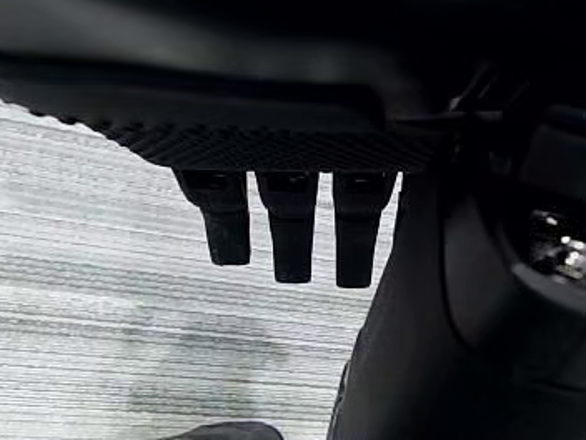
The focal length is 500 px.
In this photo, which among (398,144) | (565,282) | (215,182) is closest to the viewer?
(565,282)

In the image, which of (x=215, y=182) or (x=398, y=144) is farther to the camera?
(x=215, y=182)

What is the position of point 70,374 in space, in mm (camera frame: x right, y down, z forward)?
(-223, 157, 523)

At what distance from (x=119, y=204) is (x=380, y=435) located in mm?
541

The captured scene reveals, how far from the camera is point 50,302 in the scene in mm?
536

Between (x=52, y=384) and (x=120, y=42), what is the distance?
1.806 feet

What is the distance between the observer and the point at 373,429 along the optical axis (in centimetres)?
6.6

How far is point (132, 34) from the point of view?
0.163ft

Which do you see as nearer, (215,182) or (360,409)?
(360,409)

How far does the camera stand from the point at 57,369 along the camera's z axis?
0.523 m

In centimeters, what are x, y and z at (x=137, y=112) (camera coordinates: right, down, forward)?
(-1.7, -1.2, 6.0)

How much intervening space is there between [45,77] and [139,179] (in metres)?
0.541

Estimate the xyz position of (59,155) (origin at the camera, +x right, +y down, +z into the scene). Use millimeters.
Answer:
(-244, -66, 569)

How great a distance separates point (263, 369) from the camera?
54.7 cm

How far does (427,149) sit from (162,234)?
0.526 metres

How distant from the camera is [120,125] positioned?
68 mm

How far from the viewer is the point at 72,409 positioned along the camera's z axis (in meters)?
0.516

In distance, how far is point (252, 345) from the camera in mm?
551

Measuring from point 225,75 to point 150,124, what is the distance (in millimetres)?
19

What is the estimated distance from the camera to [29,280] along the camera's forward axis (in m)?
0.539

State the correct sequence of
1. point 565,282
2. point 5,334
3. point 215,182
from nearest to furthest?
point 565,282 < point 215,182 < point 5,334

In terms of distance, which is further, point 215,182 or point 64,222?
point 64,222

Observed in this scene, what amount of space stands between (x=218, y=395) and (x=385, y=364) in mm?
510
